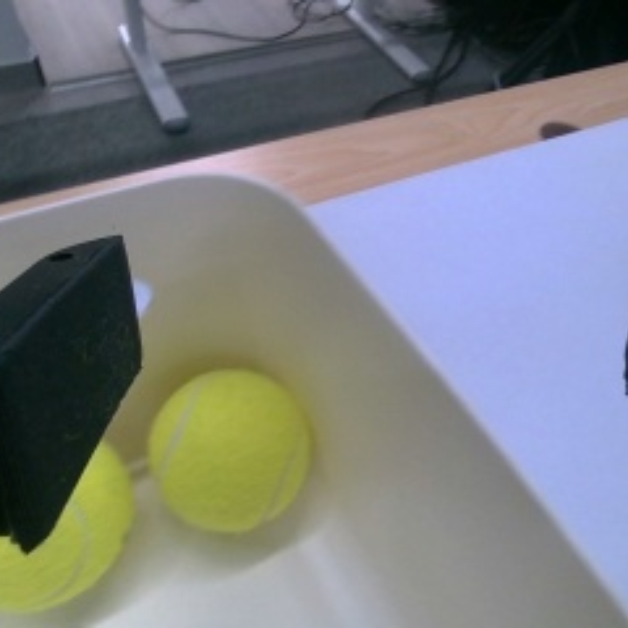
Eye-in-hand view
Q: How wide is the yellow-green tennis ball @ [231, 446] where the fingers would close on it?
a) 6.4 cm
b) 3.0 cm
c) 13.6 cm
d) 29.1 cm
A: a) 6.4 cm
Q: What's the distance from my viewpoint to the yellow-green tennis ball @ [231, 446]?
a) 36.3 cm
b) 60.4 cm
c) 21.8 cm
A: c) 21.8 cm
